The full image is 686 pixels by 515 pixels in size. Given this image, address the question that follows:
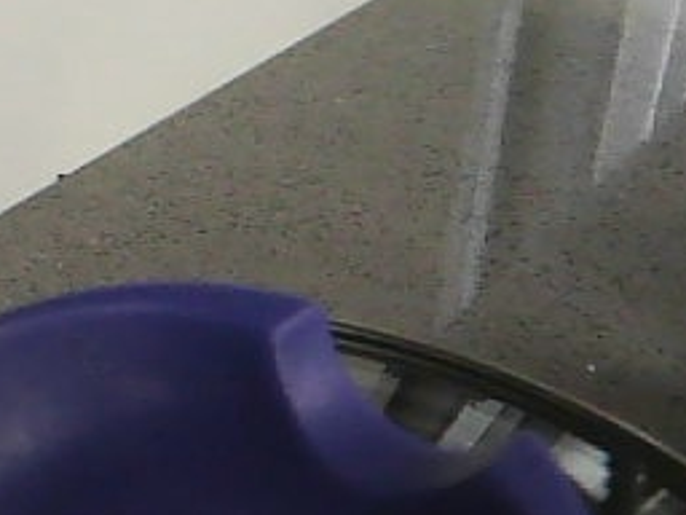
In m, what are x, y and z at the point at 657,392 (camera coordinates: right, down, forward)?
(0.100, 0.043, 0.445)

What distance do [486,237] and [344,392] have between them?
39.2cm

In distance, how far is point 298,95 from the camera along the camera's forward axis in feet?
1.931

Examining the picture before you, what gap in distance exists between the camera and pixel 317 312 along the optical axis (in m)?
0.128

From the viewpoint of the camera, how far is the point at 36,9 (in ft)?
1.535

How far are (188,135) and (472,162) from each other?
118 millimetres

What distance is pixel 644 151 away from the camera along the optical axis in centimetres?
57.0

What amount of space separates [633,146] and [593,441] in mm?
396

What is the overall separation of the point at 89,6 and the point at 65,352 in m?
0.392

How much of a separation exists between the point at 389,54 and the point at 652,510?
53.3 centimetres

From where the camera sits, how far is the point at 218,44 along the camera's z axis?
57.5 centimetres

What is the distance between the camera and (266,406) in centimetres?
12.0

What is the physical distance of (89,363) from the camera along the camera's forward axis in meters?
0.122

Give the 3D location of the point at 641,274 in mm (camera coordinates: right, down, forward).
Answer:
(107, 6, 497)

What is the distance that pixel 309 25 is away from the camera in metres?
0.632

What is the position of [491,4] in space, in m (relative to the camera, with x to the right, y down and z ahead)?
(0.075, -0.129, 0.678)

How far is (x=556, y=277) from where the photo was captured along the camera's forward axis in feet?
1.612
